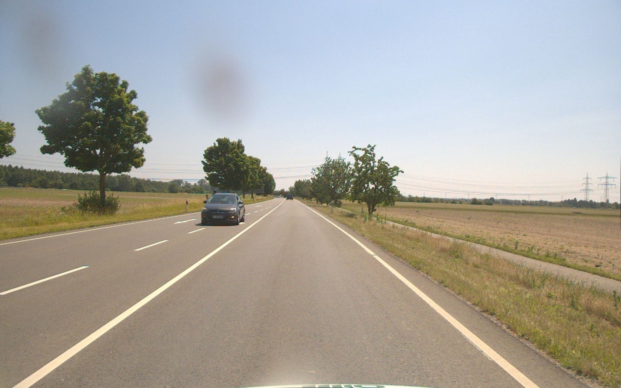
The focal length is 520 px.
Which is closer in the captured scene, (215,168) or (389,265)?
(389,265)

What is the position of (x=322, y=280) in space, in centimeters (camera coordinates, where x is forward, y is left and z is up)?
(954, -13, -155)

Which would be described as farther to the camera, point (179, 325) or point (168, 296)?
point (168, 296)

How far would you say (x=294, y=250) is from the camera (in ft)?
47.2

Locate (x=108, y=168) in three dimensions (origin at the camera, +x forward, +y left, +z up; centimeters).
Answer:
(3136, 1242, 127)

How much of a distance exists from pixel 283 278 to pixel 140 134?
26341mm

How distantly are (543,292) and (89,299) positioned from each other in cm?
749

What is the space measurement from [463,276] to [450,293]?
1.91 metres

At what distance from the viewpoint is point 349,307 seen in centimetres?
714

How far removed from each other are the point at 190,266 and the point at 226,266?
78 cm

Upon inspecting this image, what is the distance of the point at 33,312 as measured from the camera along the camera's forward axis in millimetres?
6616

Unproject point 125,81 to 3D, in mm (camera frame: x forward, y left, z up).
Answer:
(33341, 12122, 6647)

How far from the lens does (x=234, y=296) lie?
782cm

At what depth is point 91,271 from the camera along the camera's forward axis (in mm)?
9991

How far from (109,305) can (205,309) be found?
1326mm

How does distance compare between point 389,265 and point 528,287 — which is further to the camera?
point 389,265

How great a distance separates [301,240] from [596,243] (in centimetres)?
2642

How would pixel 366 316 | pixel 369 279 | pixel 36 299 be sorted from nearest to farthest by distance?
pixel 366 316, pixel 36 299, pixel 369 279

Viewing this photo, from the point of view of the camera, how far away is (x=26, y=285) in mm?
8325

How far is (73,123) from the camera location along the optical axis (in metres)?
30.1

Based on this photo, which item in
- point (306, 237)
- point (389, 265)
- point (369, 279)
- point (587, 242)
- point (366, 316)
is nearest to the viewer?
point (366, 316)

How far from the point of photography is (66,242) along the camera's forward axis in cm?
1593

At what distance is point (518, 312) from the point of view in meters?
6.94
